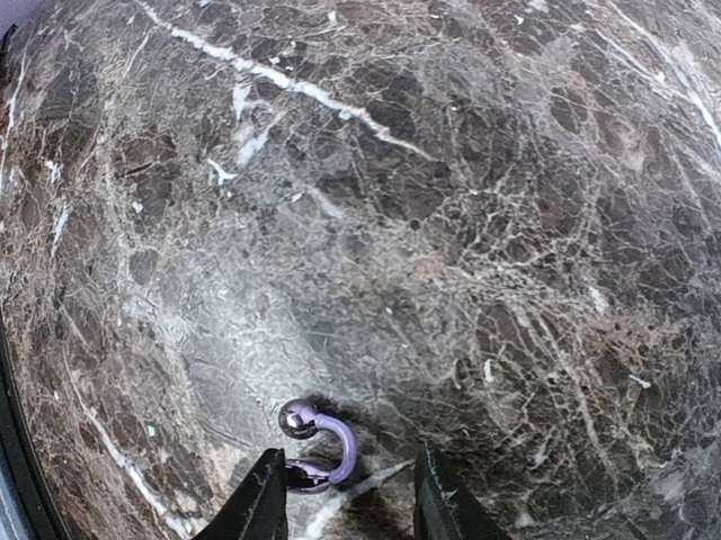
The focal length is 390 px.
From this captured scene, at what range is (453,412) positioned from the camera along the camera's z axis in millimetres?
105

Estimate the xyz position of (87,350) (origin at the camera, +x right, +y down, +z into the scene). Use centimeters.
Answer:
(-12.0, 3.6, 14.6)

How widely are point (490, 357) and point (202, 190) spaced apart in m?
0.121

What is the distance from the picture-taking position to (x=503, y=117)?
0.390ft

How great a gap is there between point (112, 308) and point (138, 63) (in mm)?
144

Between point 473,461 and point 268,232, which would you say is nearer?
point 473,461

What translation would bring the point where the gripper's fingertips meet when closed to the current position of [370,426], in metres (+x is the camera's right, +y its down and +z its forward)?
(0.006, -0.005, 0.017)

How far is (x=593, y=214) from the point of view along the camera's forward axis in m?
0.105

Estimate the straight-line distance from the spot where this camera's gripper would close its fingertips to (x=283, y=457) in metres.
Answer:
0.019

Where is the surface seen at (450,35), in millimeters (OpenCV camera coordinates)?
(40, -94, 131)

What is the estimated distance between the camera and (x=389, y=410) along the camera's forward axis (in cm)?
11.0

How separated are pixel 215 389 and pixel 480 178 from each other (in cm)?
11.4

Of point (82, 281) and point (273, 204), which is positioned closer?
point (273, 204)

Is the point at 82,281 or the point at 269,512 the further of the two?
the point at 82,281

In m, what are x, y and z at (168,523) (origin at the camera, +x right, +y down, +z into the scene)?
(-0.072, 0.101, 0.120)

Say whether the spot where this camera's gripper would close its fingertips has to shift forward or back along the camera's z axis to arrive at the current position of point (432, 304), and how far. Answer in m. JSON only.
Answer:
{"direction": "forward", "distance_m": 0.020}

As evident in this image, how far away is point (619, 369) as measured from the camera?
94 mm

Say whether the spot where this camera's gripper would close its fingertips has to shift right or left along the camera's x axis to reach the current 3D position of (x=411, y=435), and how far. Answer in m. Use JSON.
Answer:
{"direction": "right", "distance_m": 0.018}

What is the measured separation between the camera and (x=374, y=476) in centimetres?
10.7

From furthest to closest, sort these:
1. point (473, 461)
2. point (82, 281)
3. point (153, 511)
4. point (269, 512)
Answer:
1. point (82, 281)
2. point (153, 511)
3. point (473, 461)
4. point (269, 512)

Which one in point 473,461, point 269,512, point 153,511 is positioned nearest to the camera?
point 269,512

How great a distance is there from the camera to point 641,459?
0.281ft

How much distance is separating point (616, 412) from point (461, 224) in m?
0.077

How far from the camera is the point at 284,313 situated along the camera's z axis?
12.5 centimetres

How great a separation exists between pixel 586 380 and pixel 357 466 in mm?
74

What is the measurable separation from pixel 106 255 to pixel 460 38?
178 mm

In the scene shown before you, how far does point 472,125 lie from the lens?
0.121 meters
